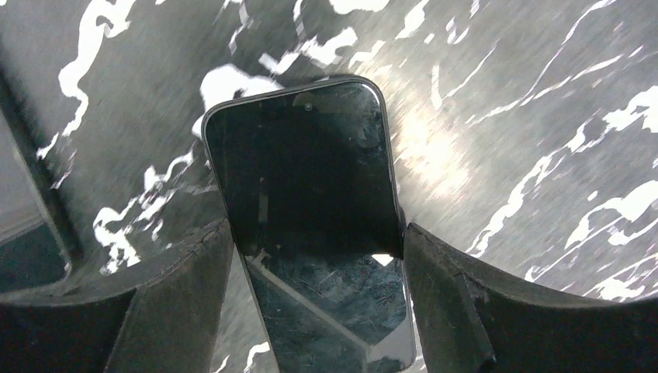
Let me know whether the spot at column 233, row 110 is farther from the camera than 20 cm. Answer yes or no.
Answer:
no
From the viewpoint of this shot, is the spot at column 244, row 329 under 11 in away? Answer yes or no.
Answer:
yes
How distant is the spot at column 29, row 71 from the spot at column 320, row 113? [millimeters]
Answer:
113 mm
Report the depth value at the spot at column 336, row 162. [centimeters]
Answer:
13.1 cm
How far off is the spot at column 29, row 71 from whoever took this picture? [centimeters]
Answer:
12.8 cm
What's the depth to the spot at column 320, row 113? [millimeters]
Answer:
125 mm
